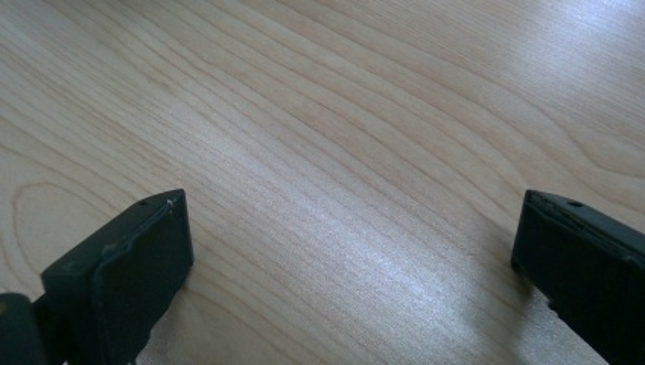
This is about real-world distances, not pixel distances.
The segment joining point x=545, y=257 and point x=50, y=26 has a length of 20.0cm.
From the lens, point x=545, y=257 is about 7.3cm away.
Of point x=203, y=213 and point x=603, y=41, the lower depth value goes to point x=203, y=213.
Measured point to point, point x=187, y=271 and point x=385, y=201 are 6.2cm apart.
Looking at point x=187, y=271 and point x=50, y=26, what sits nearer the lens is point x=187, y=271.
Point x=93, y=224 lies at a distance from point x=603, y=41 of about 20.4cm.
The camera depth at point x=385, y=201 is 10.5cm.
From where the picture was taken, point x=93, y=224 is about 10.2cm away.
